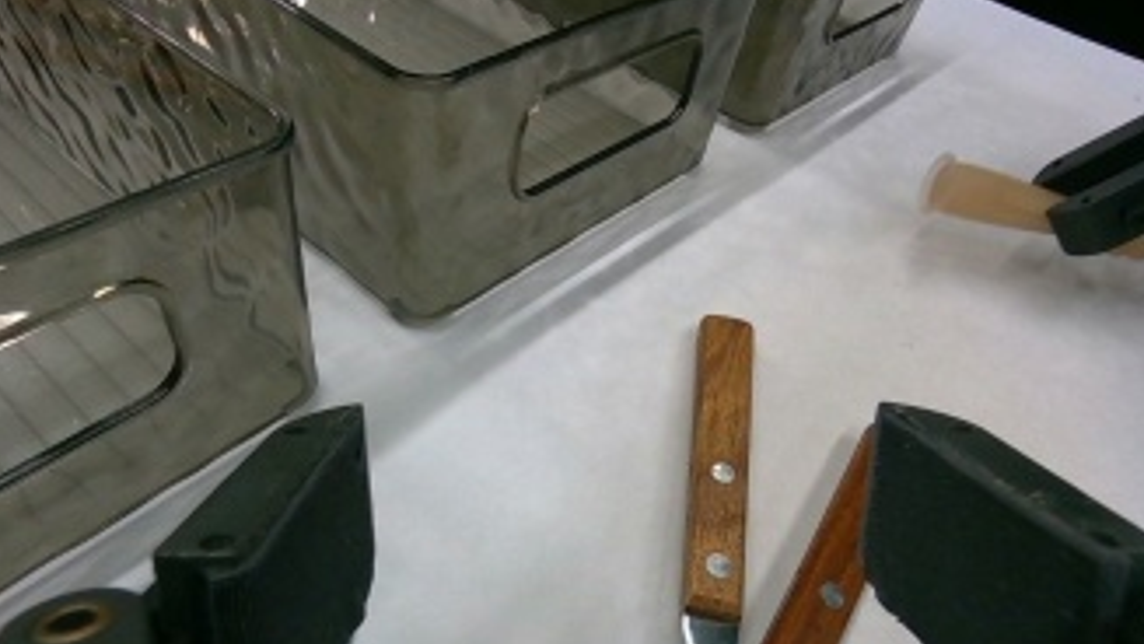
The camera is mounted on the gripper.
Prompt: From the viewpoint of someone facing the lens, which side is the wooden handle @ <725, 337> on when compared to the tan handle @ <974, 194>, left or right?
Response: Right

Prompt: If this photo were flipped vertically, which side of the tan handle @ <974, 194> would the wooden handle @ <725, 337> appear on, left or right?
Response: Left

